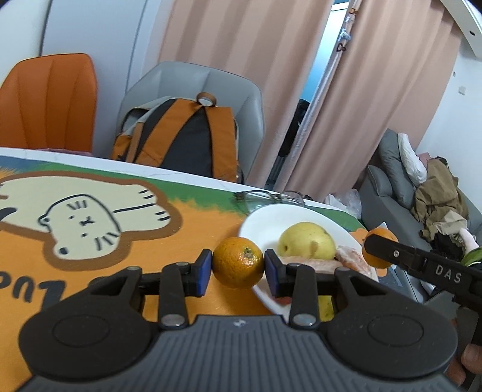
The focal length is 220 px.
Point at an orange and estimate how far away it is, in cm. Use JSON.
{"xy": [238, 263], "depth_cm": 13.2}
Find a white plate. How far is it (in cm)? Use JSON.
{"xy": [267, 223], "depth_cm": 29.5}
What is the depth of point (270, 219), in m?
0.302
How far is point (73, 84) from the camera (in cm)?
58.6
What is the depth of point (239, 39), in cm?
105.9
